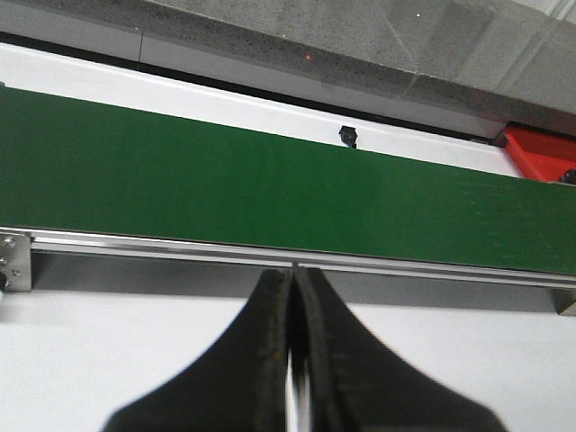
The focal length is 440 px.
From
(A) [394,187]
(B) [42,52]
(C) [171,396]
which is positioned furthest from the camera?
(B) [42,52]

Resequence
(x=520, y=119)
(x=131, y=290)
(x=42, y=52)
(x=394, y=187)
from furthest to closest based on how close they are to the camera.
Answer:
(x=520, y=119) → (x=42, y=52) → (x=394, y=187) → (x=131, y=290)

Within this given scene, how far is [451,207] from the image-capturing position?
46.6 centimetres

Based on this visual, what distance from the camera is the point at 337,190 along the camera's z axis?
42.7cm

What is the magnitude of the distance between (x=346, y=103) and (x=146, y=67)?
288 mm

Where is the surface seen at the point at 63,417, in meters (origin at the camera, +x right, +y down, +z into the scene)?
(-0.145, 0.142, 0.285)

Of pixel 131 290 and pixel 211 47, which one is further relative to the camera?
pixel 211 47

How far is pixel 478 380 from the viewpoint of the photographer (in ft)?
1.358

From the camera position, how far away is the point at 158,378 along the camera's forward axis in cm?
32.1

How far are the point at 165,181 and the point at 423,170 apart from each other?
11.34 inches

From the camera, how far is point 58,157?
0.344m

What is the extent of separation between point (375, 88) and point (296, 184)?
298mm

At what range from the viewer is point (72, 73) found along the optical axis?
53.2 cm

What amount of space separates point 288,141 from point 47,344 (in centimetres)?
27.4

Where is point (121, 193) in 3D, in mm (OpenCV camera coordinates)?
(-128, -2, 339)

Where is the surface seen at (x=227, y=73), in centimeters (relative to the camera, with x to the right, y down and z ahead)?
(-8.5, -16.8, 60.7)

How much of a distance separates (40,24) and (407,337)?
54.1 centimetres

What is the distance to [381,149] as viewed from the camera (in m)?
0.644

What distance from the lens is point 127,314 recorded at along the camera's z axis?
1.138 feet

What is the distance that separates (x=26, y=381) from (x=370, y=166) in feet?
1.152

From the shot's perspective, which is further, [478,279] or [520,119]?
[520,119]

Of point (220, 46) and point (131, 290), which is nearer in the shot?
point (131, 290)

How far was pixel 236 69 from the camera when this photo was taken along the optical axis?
0.603m
